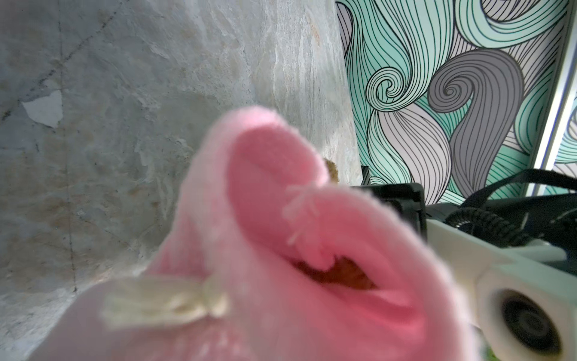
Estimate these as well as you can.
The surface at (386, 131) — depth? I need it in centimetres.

63.5 cm.

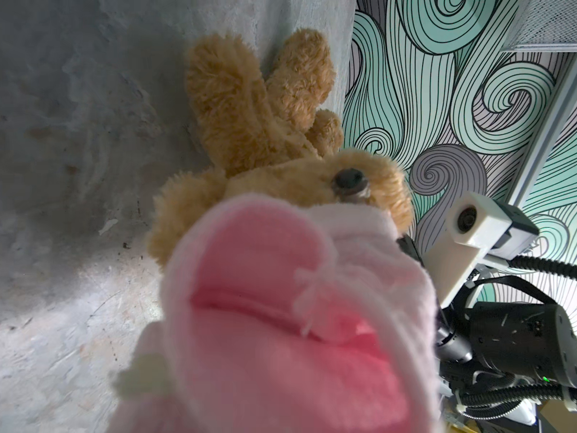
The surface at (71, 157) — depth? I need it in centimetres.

12.0 cm.

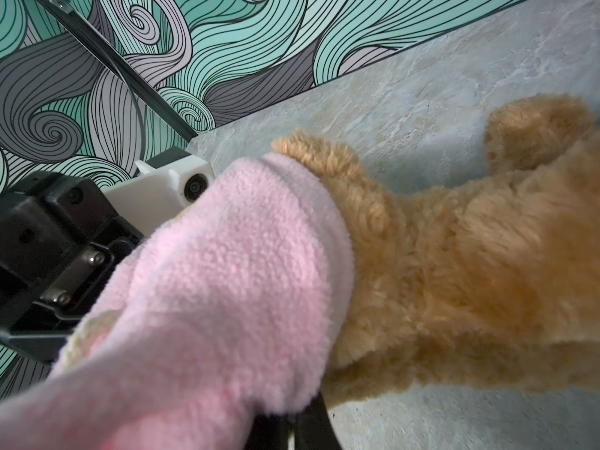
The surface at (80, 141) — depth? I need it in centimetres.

56.9 cm.

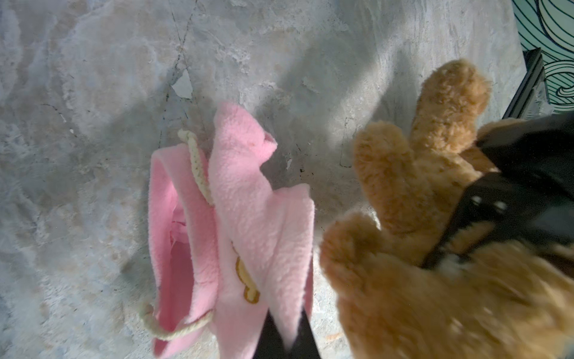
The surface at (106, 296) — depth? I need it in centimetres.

15.3 cm.

